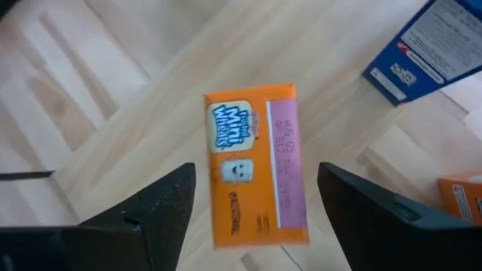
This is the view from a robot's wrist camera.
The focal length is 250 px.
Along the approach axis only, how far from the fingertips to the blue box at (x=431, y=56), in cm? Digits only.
4.9
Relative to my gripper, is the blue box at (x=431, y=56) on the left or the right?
right
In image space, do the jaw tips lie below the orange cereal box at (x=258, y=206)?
no
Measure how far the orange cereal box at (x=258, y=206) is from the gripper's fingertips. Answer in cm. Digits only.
1.3
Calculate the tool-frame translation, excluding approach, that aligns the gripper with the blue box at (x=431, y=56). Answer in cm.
right: 9.7, then up: 4.8
